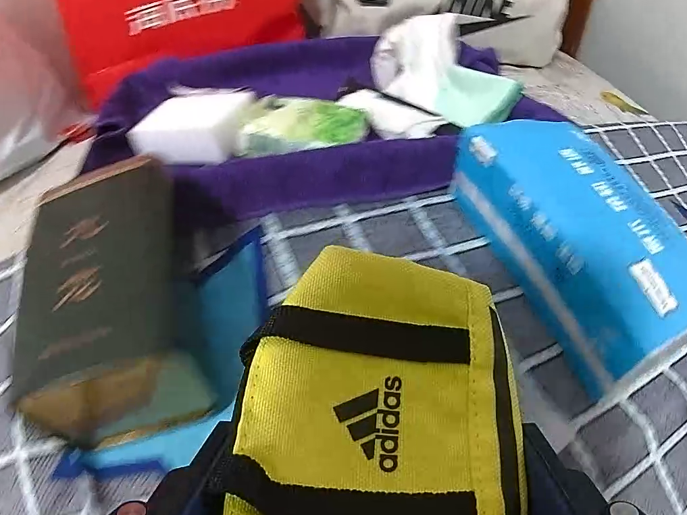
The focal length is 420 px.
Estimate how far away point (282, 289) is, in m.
0.208
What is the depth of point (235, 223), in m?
0.229
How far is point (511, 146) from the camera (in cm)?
20.1
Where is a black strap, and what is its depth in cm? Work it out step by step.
Pixel: (329, 330)
Endpoints: (252, 335), (468, 333)
Size in pixels = √((468 − 252)² + (335 − 333)²) = 216 px
True size ≈ 6.1 cm
Distance = focal length × true size / size in pixels = 420 × 6.1 / 216 = 11.9 cm
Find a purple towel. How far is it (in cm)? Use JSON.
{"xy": [377, 169], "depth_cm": 23.1}
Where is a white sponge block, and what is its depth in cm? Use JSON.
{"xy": [190, 129], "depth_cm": 22.7}
